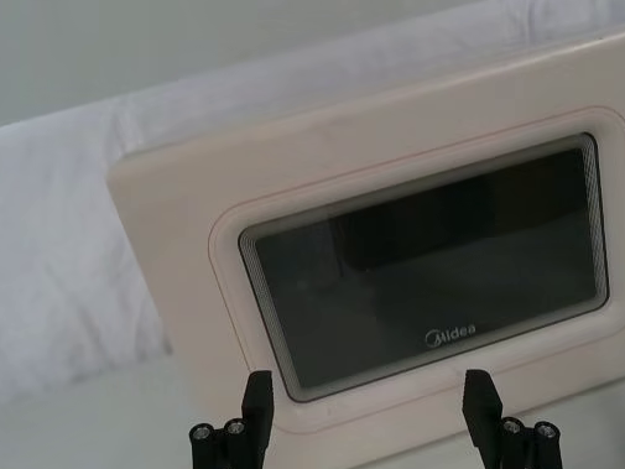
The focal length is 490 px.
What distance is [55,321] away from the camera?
640mm

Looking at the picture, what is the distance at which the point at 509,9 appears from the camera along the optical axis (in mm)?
596

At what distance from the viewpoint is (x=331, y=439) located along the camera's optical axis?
0.33m

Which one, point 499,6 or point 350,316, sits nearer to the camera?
point 350,316

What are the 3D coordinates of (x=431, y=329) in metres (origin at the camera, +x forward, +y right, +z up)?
(0.317, 0.077, -0.062)

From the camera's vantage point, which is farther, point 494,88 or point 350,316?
point 350,316

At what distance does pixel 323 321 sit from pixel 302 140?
0.11 meters

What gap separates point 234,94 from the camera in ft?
1.93

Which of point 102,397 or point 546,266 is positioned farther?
point 102,397

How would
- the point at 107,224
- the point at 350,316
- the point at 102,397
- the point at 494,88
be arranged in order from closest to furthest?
1. the point at 494,88
2. the point at 350,316
3. the point at 102,397
4. the point at 107,224

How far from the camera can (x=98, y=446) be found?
47.6cm

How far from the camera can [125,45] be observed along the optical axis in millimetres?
809

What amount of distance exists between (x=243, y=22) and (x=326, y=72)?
30.5cm

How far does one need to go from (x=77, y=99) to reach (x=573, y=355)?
0.81 metres

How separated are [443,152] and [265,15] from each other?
64.5 cm

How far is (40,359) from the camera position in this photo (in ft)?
2.14

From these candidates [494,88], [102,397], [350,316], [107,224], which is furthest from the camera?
[107,224]

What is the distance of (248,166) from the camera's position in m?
0.26

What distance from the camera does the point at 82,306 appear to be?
63.9cm

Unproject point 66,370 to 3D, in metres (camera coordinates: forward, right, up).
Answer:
(0.659, -0.320, -0.177)

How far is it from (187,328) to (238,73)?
1.290ft

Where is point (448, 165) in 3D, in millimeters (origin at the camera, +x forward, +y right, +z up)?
(278, 79, 40)

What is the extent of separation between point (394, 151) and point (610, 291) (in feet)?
0.61
